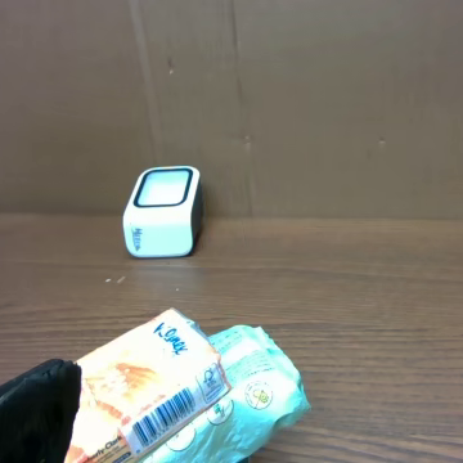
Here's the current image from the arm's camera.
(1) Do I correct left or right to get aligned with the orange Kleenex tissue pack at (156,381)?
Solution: Confirmed: left.
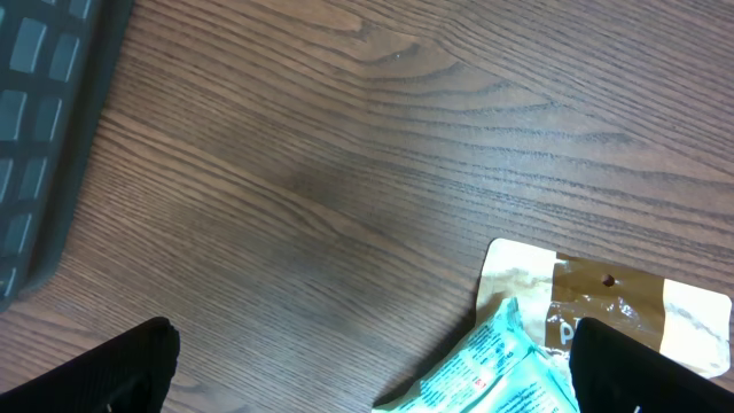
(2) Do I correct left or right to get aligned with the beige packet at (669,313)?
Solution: Confirmed: right.
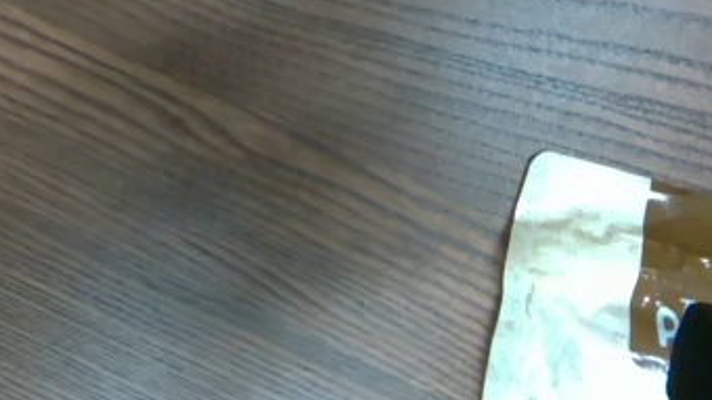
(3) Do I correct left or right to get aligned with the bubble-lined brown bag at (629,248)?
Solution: Confirmed: right.
